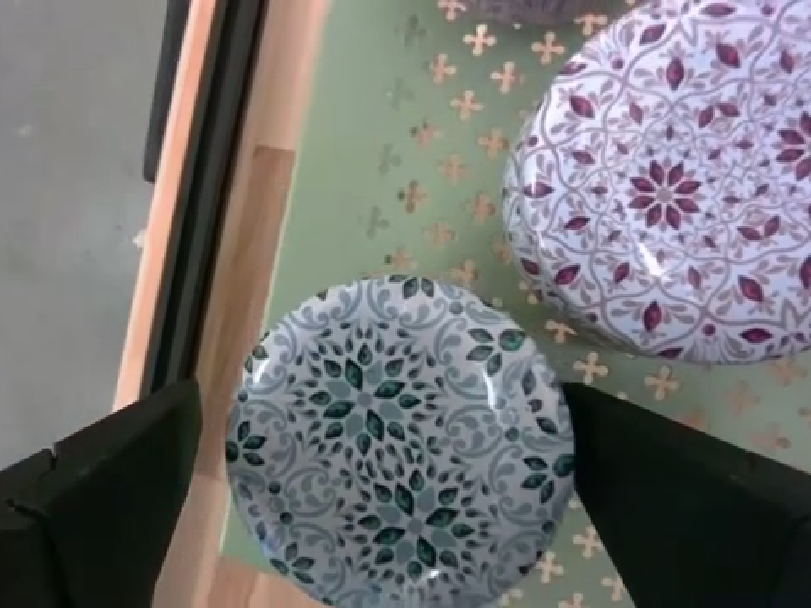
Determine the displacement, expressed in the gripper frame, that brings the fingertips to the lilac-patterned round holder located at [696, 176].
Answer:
2.0 inches right; 1.8 inches up; 0.1 inches back
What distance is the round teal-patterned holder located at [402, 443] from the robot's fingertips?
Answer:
0.9 inches
